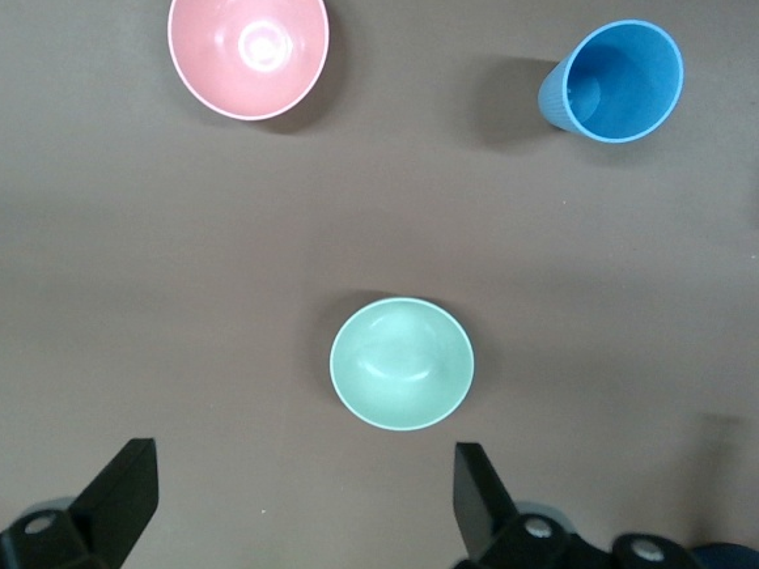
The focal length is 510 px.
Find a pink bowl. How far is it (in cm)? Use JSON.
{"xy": [250, 33], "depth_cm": 46.0}
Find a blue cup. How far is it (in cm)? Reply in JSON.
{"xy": [611, 80], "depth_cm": 43.0}
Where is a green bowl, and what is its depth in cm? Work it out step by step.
Pixel: (403, 362)
Edges: (330, 364), (474, 364)
Apparent span = 474 - 330 = 144 px
Real span ≈ 13.9 cm
Distance = focal length * real span / apparent span = 510 * 13.9 / 144 = 49.2 cm
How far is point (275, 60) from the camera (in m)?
0.465
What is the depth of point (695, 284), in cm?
49.1
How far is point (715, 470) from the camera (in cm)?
53.5
